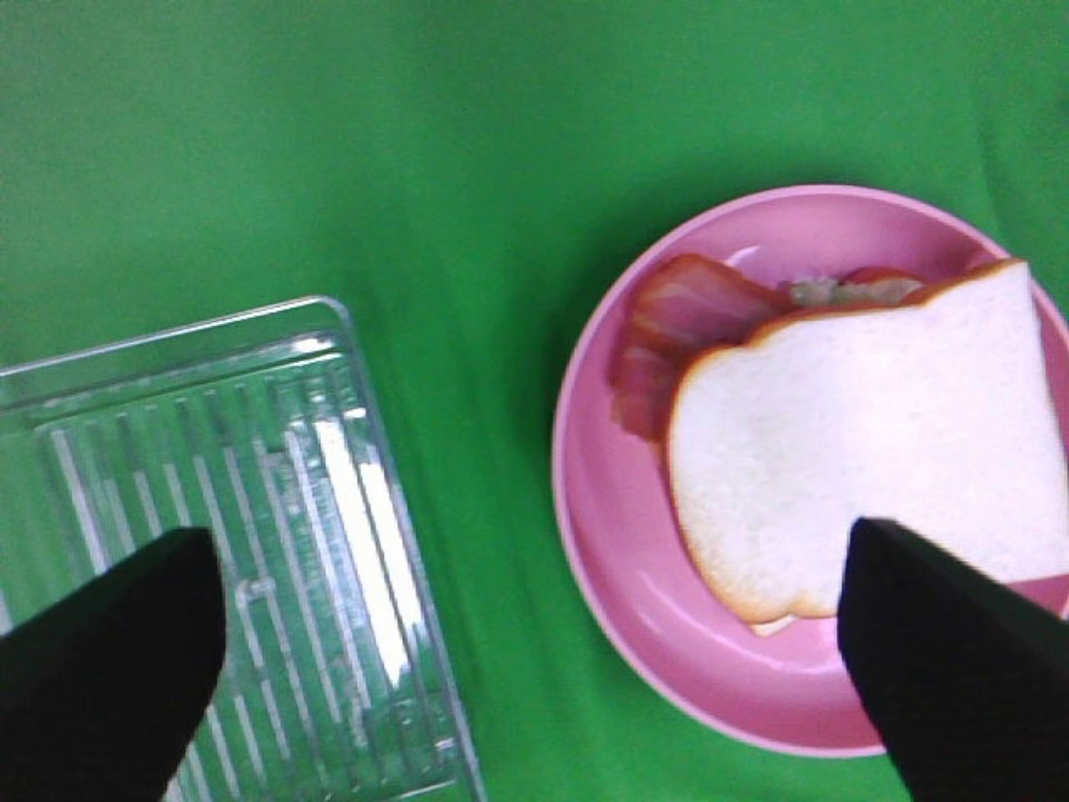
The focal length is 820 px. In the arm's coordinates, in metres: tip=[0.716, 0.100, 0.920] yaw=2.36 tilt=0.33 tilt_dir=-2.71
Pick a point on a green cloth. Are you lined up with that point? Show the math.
Green cloth: pixel (455, 167)
Spot straight below the gripper: (460, 417)
Offset right in the image ≈ -0.003 m
Offset up in the image ≈ 0.094 m
Image right, in the arm's axes = (cos(yaw), sin(yaw)) = (cos(2.36), sin(2.36)) = (-0.710, 0.704)
Image up, in the arm's axes = (-sin(yaw), cos(yaw)) = (-0.704, -0.710)
Move = offset right × image right + offset up × image up = -0.003 × (-0.710, 0.704) + 0.094 × (-0.704, -0.710) = (-0.064, -0.069) m
New position = tip + move = (0.716, 0.100) + (-0.064, -0.069) = (0.652, 0.031) m
Distance to move = √((-0.064)² + (-0.069)²) = 0.094 m
Lined up (within 0.02 m)? 0.094 ≥ 0.02, so no
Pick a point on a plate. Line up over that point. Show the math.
Plate: pixel (777, 692)
Spot straight below the gripper: (460, 417)
Offset right in the image ≈ 0.122 m
Offset up in the image ≈ -0.103 m
Image right, in the arm's axes = (cos(yaw), sin(yaw)) = (cos(2.36), sin(2.36)) = (-0.710, 0.704)
Image up, in the arm's axes = (-sin(yaw), cos(yaw)) = (-0.704, -0.710)
Move = offset right × image right + offset up × image up = 0.122 × (-0.710, 0.704) + (-0.103) × (-0.704, -0.710) = (-0.014, 0.159) m
New position = tip + move = (0.716, 0.100) + (-0.014, 0.159) = (0.702, 0.259) m
Distance to move = √((-0.014)² + 0.159²) = 0.160 m
Lined up before moving (within 0.02 m)? 0.160 ≥ 0.02, so no
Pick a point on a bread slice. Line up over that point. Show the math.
Bread slice: pixel (907, 413)
Spot straight below the gripper: (460, 417)
Offset right in the image ≈ 0.145 m
Offset up in the image ≈ 0.009 m
Image right, in the arm's axes = (cos(yaw), sin(yaw)) = (cos(2.36), sin(2.36)) = (-0.710, 0.704)
Image up, in the arm's axes = (-sin(yaw), cos(yaw)) = (-0.704, -0.710)
Move = offset right × image right + offset up × image up = 0.145 × (-0.710, 0.704) + 0.009 × (-0.704, -0.710) = (-0.109, 0.096) m
New position = tip + move = (0.716, 0.100) + (-0.109, 0.096) = (0.607, 0.196) m
Distance to move = √((-0.109)² + 0.096²) = 0.145 m
Lined up before moving (within 0.02 m)? 0.145 ≥ 0.02, so no
